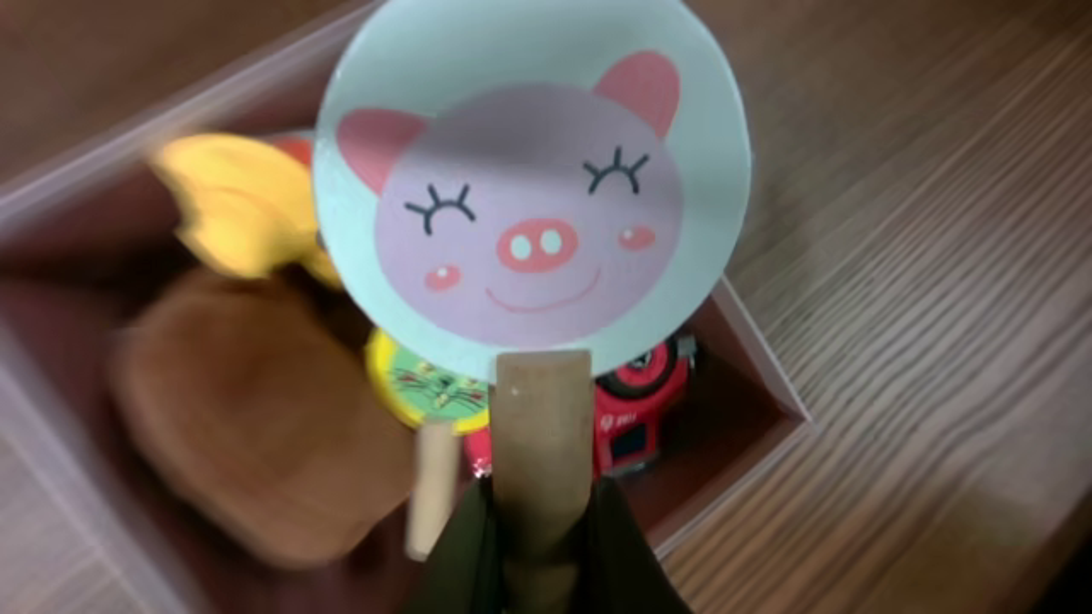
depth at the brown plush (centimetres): 16.6
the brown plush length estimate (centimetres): 9.6
